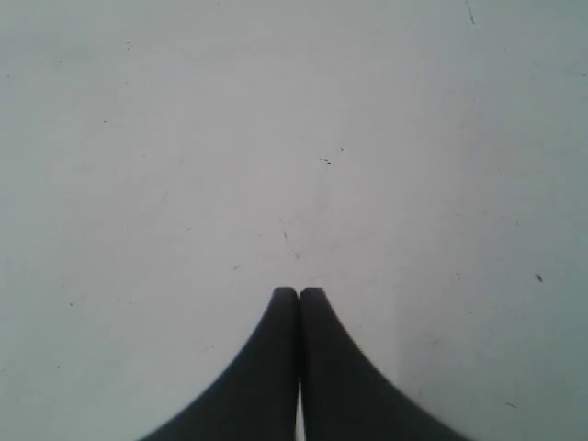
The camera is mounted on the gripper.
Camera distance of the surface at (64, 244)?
11.2 inches

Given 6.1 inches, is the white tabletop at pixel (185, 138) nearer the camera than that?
No

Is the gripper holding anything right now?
No, nothing is visible in the gripper.

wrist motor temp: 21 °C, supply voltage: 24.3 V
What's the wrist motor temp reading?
The wrist motor temp reads 21 °C.

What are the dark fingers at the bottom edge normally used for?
Gripping and picking up objects.

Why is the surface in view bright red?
It isn't red; the surface is a pale grey-white with small dark marks.

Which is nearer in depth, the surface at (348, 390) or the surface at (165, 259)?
The surface at (348, 390)

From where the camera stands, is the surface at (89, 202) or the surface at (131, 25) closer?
The surface at (89, 202)

